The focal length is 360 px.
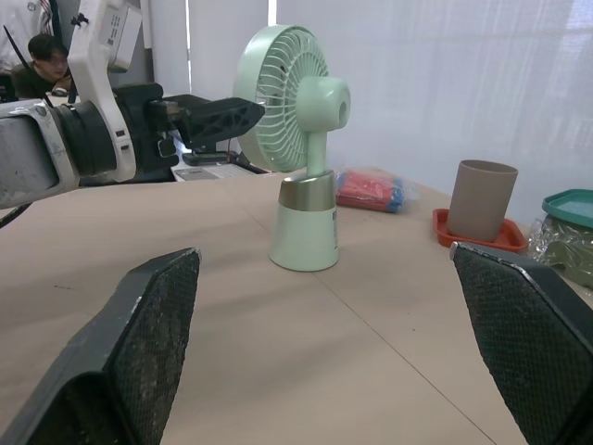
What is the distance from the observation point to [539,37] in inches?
25.40

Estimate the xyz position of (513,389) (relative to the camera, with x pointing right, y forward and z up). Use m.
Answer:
(0.045, 0.074, -0.034)

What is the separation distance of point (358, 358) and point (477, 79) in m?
0.707

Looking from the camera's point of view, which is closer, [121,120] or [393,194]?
[121,120]

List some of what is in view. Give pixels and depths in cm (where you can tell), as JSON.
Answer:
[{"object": "fan", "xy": [301, 158], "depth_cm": 37.0}, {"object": "person", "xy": [46, 57]}]

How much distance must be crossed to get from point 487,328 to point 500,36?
0.814 metres

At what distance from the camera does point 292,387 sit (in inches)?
9.76

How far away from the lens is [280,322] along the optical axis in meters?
0.315

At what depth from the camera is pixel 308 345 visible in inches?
11.37

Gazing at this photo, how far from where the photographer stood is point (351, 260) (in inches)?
16.83

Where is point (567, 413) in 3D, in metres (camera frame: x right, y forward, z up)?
(0.045, 0.061, -0.031)

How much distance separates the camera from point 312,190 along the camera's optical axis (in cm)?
38.0

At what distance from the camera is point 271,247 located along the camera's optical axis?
1.387 ft

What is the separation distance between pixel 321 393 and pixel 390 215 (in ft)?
1.250

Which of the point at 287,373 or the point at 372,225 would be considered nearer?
the point at 287,373

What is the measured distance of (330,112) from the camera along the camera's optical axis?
342mm

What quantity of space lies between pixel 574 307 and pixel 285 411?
0.203 m

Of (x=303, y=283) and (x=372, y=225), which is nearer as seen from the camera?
(x=303, y=283)
